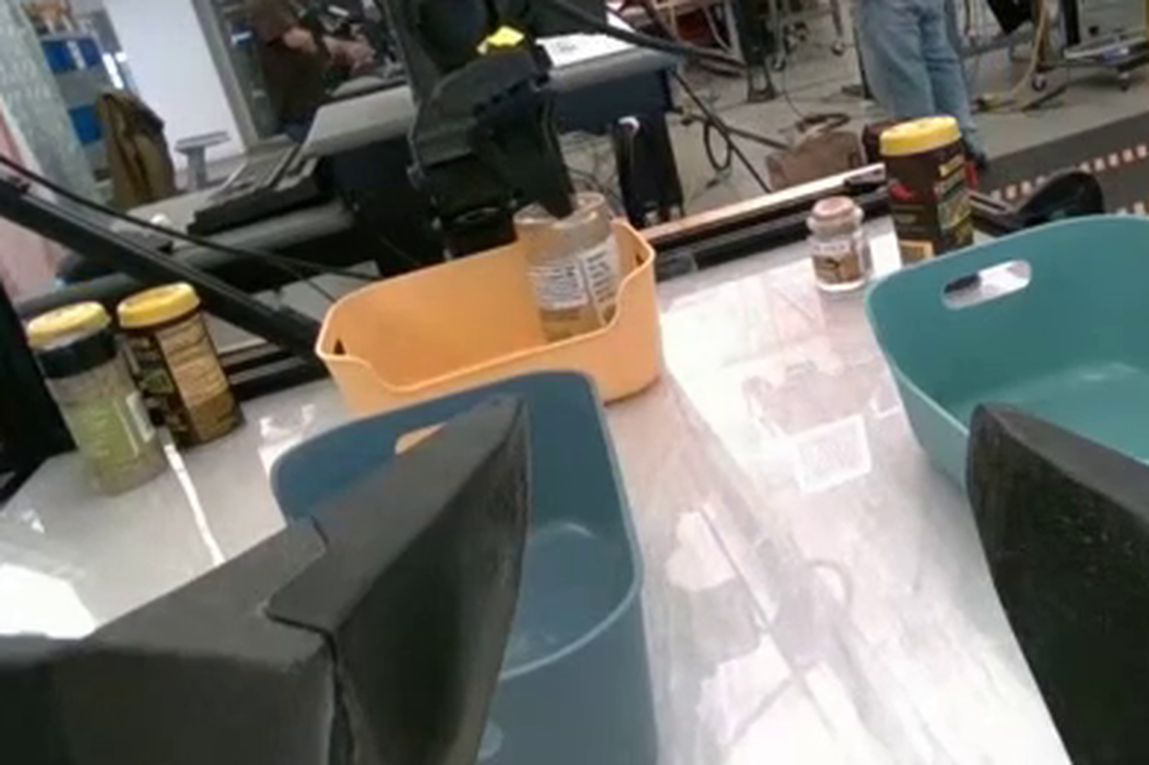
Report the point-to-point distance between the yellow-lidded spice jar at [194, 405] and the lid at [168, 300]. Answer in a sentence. I'd say 7.6cm.
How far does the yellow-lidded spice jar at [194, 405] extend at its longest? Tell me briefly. Somewhere around 11.1cm.
